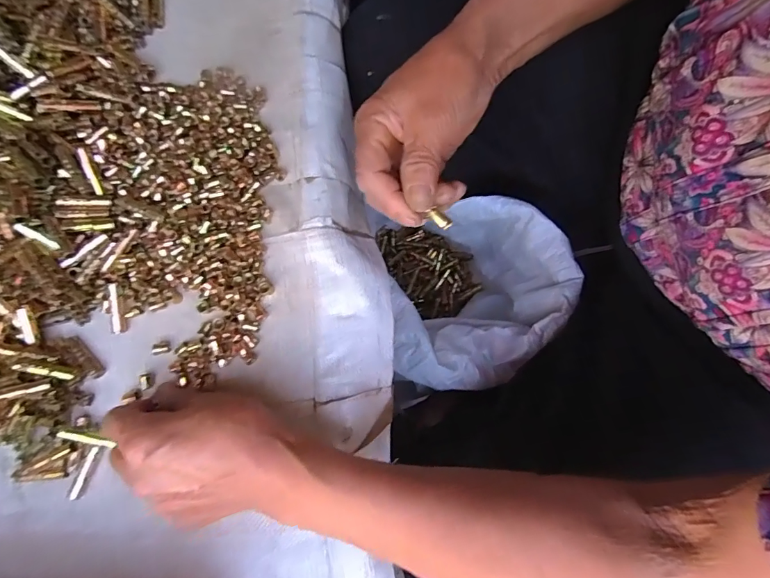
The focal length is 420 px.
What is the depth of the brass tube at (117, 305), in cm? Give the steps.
Edge pixels: (113, 283), (119, 333)
True span ~ 3.9 cm
Span in pixels = sqrt((119 - 113)**2 + (333 - 283)**2) = 50 px
Depth = focal length * true span / span in pixels = 420 * 3.9 / 50 = 32.8 cm
